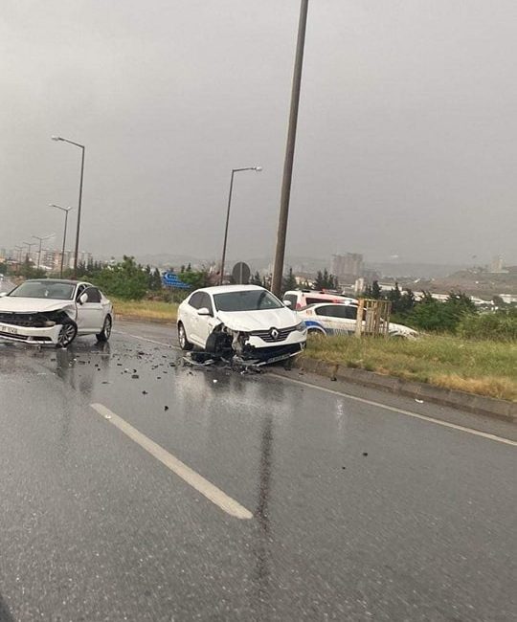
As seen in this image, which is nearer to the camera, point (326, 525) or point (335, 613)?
point (335, 613)

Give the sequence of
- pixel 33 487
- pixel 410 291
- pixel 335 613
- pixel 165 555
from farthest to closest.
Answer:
pixel 410 291, pixel 33 487, pixel 165 555, pixel 335 613

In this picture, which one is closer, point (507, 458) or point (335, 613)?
point (335, 613)

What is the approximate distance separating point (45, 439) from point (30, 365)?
5384 mm

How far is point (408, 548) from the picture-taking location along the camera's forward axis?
11.4 feet

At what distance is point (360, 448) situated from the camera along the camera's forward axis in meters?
5.79

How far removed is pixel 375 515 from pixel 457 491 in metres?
0.97

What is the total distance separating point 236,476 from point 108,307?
11.7 metres

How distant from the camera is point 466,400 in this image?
27.9 feet

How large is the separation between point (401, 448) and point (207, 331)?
7.18 m

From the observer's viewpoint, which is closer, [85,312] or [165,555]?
[165,555]

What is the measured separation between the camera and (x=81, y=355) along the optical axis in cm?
1234

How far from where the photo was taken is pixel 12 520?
358 cm

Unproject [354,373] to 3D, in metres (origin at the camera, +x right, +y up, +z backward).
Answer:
(1.68, -1.10, -10.66)

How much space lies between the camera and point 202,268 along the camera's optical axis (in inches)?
2904

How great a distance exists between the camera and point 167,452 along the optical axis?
5.23 meters

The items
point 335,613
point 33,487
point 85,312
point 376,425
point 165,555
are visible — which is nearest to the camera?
point 335,613

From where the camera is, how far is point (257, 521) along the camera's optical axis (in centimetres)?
374

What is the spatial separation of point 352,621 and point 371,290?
240 ft

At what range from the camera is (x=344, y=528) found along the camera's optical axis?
3.71 meters

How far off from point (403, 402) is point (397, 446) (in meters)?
2.82

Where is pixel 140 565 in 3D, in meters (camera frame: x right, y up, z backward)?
(-0.59, -1.28, -3.06)

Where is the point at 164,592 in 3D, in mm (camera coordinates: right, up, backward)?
(-432, -1291, -2793)
